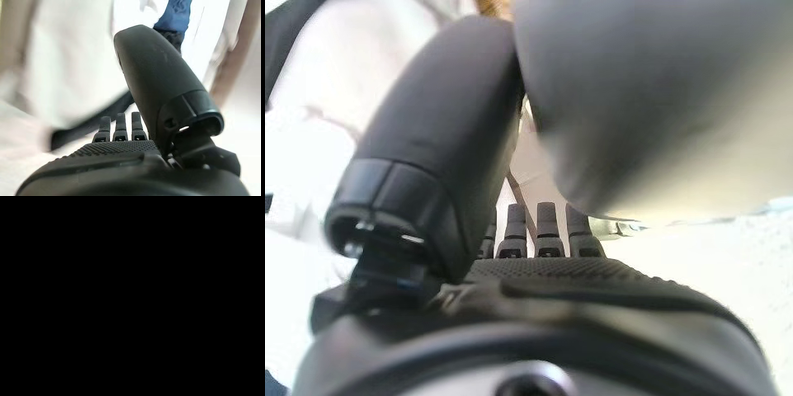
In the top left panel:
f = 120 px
### Can you measure the spot at column 111, row 107 to the spot at column 6, row 7? Answer in meters. Roughly is fine. Format: JSON
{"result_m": 0.46}

### Checking: how far is the spot at column 6, row 7 from my camera right now? Answer in meters. Roughly is fine. Format: JSON
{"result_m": 0.38}

### Depth reading at the spot at column 111, row 107? Answer in meters. Roughly is fine. Format: JSON
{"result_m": 0.45}

